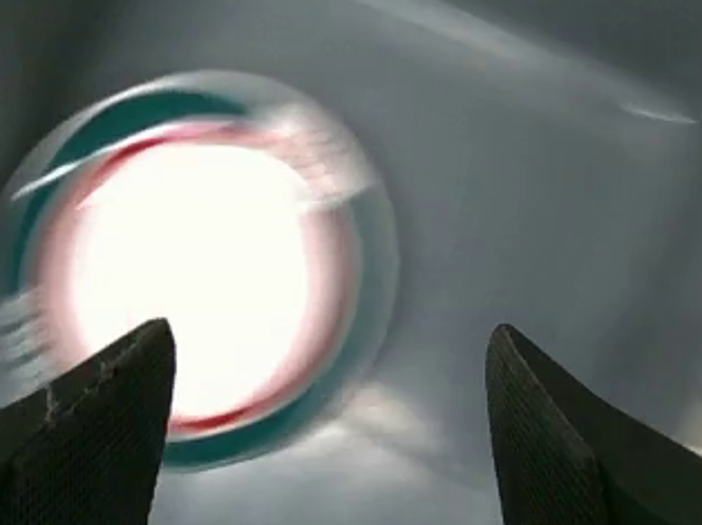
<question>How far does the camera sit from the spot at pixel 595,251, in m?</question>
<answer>0.442</answer>
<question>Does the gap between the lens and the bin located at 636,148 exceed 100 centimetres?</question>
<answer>No</answer>
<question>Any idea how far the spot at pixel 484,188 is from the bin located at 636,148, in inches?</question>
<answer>3.1</answer>
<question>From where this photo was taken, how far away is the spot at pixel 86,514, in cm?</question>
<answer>10.5</answer>
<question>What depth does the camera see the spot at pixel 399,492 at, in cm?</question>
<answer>44.3</answer>
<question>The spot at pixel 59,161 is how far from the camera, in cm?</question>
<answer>46.3</answer>
